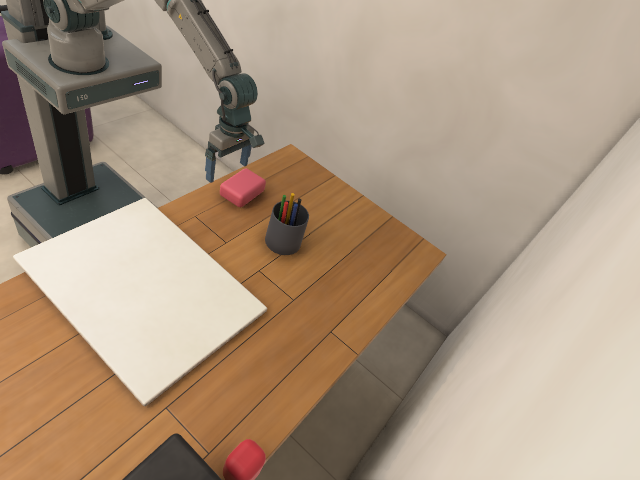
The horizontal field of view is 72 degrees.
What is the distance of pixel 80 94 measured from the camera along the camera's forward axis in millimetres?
1297

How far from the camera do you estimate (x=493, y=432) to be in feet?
1.481

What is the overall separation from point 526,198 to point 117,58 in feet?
4.869

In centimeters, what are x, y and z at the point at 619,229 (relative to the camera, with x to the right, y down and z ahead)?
(38.8, -1.4, 57.2)

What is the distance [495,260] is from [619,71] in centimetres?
79.8

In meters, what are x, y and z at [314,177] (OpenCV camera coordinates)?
(-0.019, -0.221, 1.558)

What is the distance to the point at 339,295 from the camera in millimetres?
1226

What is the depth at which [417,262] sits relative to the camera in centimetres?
139.6

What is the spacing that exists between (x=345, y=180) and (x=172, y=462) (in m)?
1.592

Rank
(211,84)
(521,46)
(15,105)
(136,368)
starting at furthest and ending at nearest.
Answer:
(211,84), (15,105), (521,46), (136,368)

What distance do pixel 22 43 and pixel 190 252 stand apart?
855mm

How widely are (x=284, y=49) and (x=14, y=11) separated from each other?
101.7 centimetres

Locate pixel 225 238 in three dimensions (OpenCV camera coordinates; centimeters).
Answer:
(-27.0, -0.4, 126.2)

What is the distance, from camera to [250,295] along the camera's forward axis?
1.133 metres

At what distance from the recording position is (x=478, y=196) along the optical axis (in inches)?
68.17

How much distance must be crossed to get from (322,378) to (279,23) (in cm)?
156.5

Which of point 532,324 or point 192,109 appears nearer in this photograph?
point 532,324

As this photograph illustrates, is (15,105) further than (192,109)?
No

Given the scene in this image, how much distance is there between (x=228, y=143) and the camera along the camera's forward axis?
1.053 metres

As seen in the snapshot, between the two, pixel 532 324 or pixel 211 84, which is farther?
pixel 211 84

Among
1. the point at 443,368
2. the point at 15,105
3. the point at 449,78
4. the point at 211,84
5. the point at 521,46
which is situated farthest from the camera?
the point at 211,84

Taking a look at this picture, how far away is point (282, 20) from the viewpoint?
1916 mm

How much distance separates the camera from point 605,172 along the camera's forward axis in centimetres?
111.4
